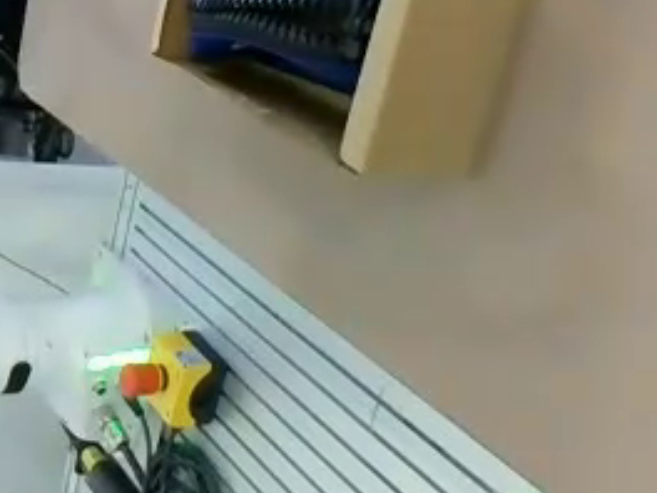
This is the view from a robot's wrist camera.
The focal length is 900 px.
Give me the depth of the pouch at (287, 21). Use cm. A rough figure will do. approx. 49 cm
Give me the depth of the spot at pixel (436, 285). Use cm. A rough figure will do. approx. 54 cm
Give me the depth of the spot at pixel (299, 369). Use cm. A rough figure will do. approx. 85 cm
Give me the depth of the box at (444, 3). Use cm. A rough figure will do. approx. 45 cm
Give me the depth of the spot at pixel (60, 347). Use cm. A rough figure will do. approx. 97 cm
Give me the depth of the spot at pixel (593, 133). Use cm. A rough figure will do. approx. 45 cm
